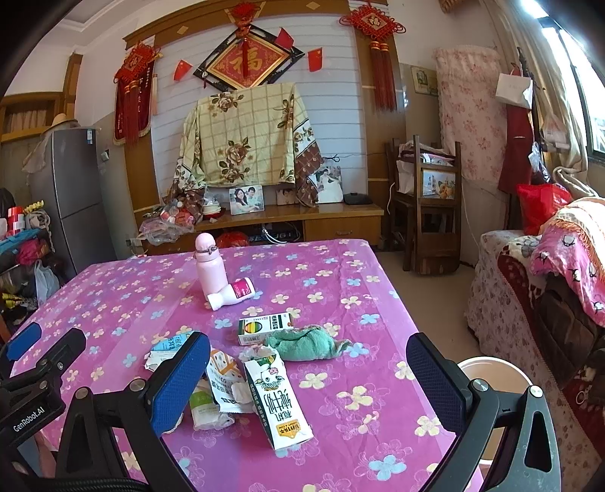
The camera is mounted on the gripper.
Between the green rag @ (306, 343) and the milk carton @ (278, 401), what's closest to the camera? The milk carton.
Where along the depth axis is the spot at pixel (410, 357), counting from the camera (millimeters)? 103 millimeters.
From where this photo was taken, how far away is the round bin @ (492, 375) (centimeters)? 37 centimeters.
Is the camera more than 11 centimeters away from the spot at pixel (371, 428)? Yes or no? Yes.
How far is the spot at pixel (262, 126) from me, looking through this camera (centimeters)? 138 centimeters.
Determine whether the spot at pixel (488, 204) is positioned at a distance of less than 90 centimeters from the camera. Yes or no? No.
